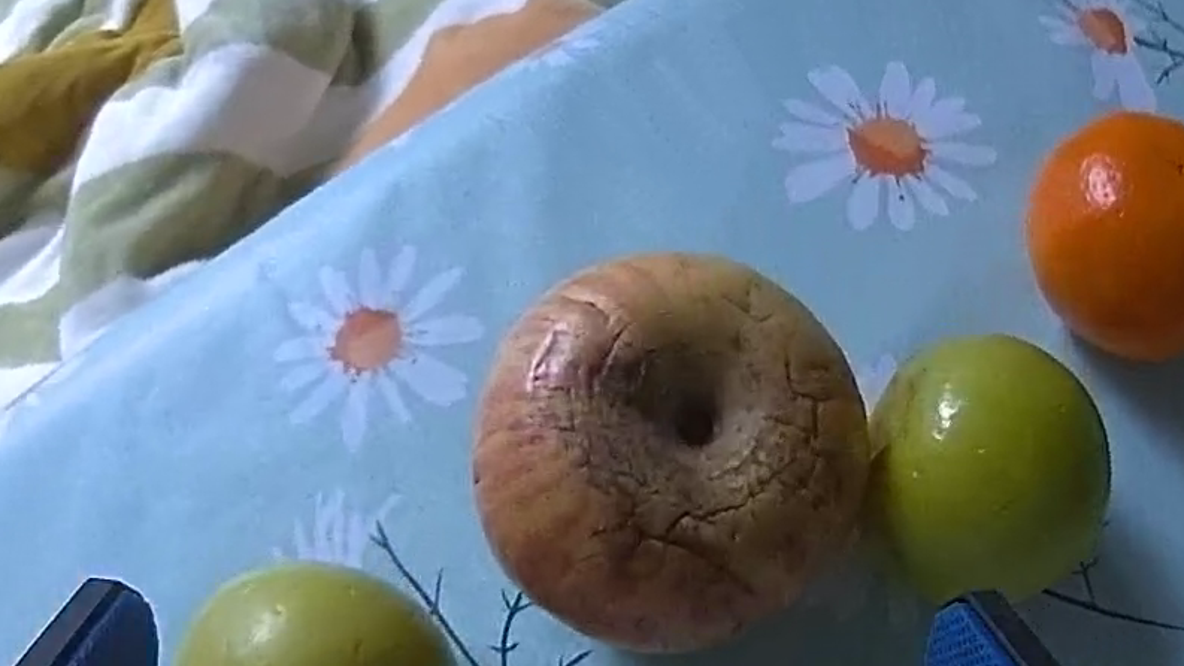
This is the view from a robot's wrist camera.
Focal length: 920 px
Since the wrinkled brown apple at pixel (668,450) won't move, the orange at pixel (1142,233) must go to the left in the image to meet it.
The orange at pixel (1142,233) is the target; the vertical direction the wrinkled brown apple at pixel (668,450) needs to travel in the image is up.
